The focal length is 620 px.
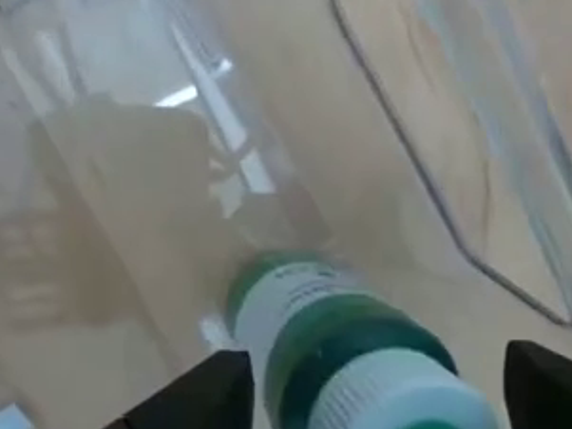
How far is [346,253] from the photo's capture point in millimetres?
182

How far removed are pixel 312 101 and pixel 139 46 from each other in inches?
1.89

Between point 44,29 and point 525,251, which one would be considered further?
point 525,251

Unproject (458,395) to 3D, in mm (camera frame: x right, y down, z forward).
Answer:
(25, 27, 87)

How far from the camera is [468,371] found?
0.20 metres

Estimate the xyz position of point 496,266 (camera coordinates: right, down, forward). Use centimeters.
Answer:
(6.8, 1.7, 19.4)

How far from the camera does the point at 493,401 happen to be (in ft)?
0.66

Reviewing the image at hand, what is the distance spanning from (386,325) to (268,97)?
0.09m

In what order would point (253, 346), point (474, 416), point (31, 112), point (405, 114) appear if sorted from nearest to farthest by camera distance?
point (474, 416), point (253, 346), point (31, 112), point (405, 114)

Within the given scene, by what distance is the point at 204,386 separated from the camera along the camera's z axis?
0.271ft

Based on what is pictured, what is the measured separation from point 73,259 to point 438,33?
0.397 feet

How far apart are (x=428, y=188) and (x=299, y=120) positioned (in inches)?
1.77

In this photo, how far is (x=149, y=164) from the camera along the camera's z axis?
0.17m

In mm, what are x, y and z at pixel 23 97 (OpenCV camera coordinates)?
(-65, -29, 159)

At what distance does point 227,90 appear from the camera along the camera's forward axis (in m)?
0.17

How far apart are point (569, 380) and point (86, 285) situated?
0.12 metres

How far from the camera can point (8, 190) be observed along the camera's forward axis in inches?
6.29

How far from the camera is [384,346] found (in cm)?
10.1

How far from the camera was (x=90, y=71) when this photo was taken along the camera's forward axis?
162mm

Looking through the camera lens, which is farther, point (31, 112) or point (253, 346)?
point (31, 112)

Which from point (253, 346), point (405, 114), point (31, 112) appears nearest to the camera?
point (253, 346)

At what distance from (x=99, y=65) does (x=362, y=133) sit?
0.240 feet

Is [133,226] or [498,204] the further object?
[498,204]
